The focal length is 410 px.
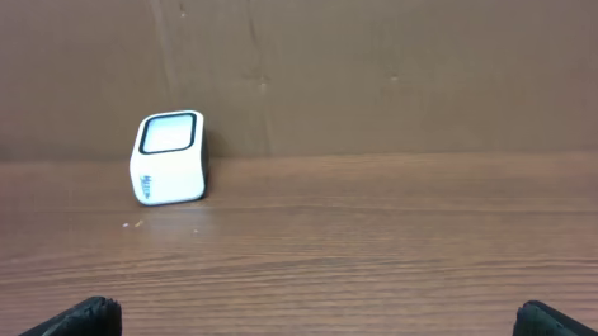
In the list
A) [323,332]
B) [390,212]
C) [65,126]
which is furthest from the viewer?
[65,126]

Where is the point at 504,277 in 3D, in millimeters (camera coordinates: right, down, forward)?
(184, 97, 357)

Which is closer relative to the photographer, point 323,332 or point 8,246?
point 323,332

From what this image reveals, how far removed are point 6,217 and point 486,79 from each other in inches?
26.28

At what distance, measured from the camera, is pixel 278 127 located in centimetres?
63.6

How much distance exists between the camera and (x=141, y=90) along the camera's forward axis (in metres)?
0.66

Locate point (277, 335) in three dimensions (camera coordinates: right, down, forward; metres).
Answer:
(-0.017, 0.133, 0.327)

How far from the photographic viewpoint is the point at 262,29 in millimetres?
577

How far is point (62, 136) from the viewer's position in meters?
0.73

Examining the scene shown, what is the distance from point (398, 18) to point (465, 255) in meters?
0.32

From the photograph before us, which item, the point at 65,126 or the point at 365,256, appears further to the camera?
the point at 65,126

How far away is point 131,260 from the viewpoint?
44.1 centimetres

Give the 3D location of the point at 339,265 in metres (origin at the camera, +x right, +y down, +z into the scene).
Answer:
(0.040, 0.094, 0.397)

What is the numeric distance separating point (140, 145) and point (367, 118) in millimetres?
317

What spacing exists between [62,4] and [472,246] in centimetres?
64.9

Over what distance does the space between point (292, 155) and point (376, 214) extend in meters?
0.22

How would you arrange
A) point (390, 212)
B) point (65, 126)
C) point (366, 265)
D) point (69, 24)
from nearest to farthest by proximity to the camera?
1. point (366, 265)
2. point (390, 212)
3. point (69, 24)
4. point (65, 126)

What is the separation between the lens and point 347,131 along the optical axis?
2.025 ft

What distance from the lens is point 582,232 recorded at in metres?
0.40

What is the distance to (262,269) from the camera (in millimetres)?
404

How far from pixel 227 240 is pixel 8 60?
1.702 feet

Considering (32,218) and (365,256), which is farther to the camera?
(32,218)

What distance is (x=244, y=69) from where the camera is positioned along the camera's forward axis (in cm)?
60.6
